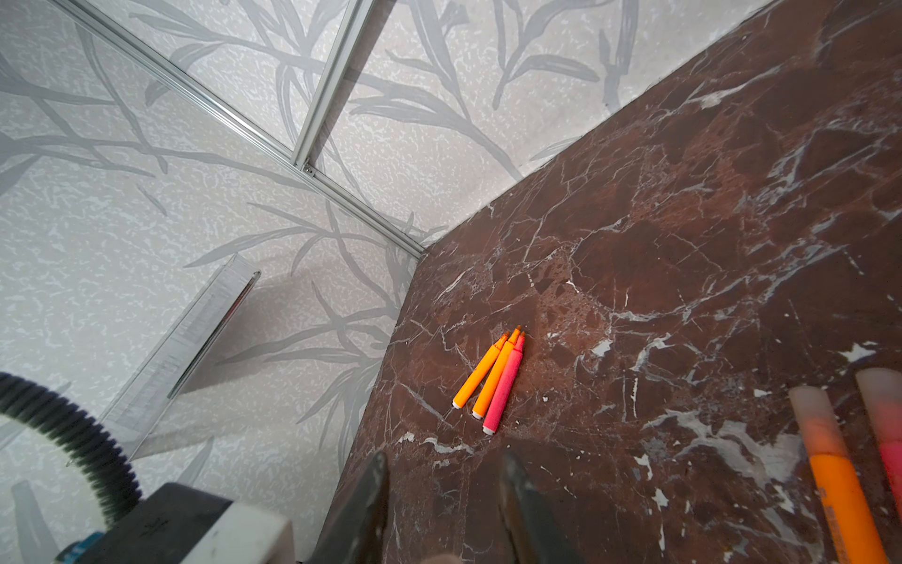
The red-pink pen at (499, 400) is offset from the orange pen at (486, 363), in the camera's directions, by 1 centimeter to the right, 3 centimeters down and 5 centimeters back.
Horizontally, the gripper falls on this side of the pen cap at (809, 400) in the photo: left
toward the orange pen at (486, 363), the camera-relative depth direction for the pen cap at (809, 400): farther
